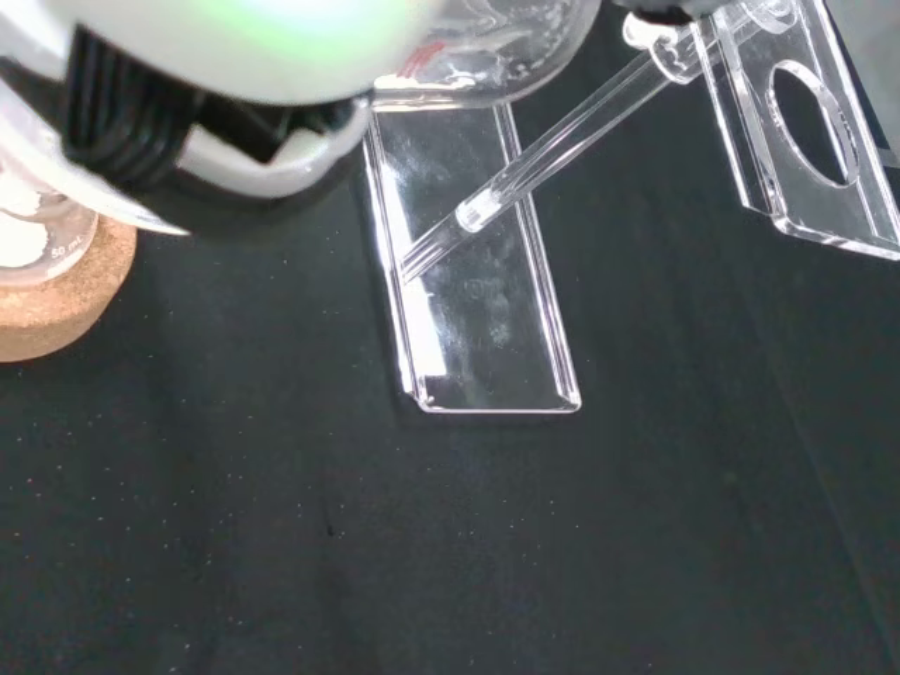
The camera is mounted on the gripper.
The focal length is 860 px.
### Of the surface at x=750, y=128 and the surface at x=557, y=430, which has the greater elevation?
the surface at x=750, y=128

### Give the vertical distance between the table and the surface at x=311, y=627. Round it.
approx. 0.00 m

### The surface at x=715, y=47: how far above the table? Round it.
approx. 0.17 m

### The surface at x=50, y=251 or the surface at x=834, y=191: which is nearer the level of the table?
the surface at x=50, y=251

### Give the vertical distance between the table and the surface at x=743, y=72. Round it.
approx. 0.18 m

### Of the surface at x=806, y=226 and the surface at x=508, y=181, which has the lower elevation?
the surface at x=508, y=181

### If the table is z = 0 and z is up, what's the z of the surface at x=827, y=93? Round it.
approx. 0.17 m

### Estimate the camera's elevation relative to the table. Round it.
approx. 0.29 m

